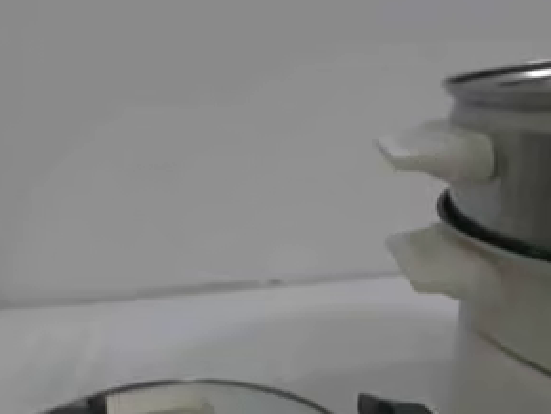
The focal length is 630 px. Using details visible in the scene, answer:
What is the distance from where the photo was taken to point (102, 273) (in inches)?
27.09

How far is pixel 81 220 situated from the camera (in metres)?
0.673

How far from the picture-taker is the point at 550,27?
0.664 metres

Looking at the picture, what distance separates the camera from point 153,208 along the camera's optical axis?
0.676 meters

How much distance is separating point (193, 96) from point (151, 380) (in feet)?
0.982

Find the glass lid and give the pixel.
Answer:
(161,409)

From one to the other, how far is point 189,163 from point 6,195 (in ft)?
0.672

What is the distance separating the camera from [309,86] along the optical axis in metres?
0.660

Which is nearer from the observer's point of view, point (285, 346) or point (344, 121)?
point (285, 346)

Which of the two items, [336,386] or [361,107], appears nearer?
[336,386]

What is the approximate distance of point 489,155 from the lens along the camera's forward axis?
30.0 cm

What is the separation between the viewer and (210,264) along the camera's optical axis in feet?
2.279

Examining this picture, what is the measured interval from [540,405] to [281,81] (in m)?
0.436

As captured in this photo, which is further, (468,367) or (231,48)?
(231,48)

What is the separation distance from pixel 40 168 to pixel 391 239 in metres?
0.430

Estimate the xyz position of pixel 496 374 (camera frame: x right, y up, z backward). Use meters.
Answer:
(0.110, -0.085, -0.322)

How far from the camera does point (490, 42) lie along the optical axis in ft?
2.174

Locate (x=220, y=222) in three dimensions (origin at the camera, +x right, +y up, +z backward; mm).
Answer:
(-62, -17, -685)
